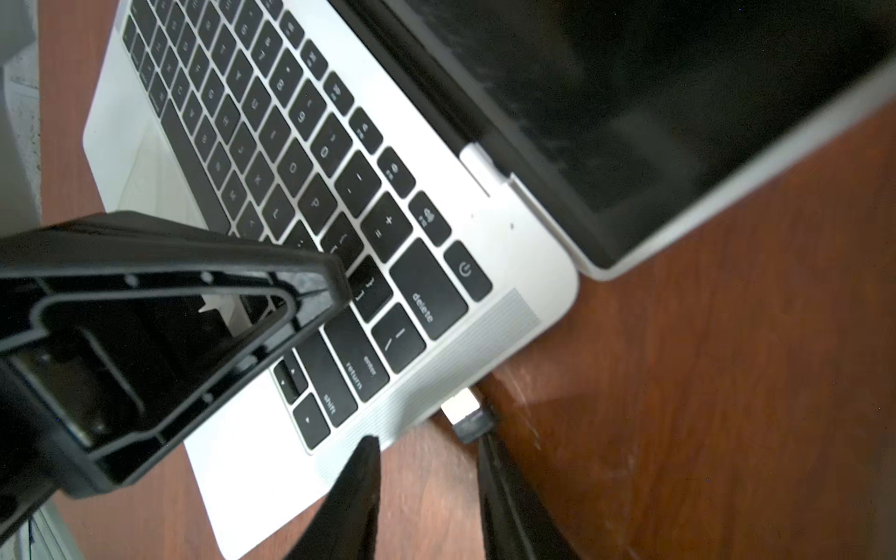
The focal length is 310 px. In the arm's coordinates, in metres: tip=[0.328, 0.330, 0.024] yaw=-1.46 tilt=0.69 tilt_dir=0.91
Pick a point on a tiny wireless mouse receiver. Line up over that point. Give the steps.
Tiny wireless mouse receiver: pixel (466, 412)
Where the gripper would land: (456, 441)
Error right in the image ≈ 0.006 m
Error up in the image ≈ 0.011 m
Image right, in the arm's axes = (cos(yaw), sin(yaw)) = (cos(-1.46), sin(-1.46)) = (0.111, -0.994)
Image up, in the arm's axes = (-sin(yaw), cos(yaw)) = (0.994, 0.111)
Move = error right × image right + error up × image up = 0.006 × (0.111, -0.994) + 0.011 × (0.994, 0.111) = (0.012, -0.005) m
Target = tip + move = (0.328, 0.330) + (0.012, -0.005) = (0.340, 0.325) m
Distance to move = √(0.012² + (-0.005)²) = 0.013 m
Lined up before moving (within 0.02 m)? 0.013 < 0.02, so yes
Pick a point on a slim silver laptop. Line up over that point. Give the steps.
Slim silver laptop: pixel (514, 227)
Where the gripper would land: (456, 441)
Error right in the image ≈ 0.021 m
Error up in the image ≈ 0.063 m
Image right, in the arm's axes = (cos(yaw), sin(yaw)) = (cos(-1.46), sin(-1.46)) = (0.111, -0.994)
Image up, in the arm's axes = (-sin(yaw), cos(yaw)) = (0.994, 0.111)
Move = error right × image right + error up × image up = 0.021 × (0.111, -0.994) + 0.063 × (0.994, 0.111) = (0.065, -0.014) m
Target = tip + move = (0.328, 0.330) + (0.065, -0.014) = (0.393, 0.316) m
Distance to move = √(0.065² + (-0.014)²) = 0.066 m
Lined up before moving (within 0.02 m)? 0.066 ≥ 0.02, so no
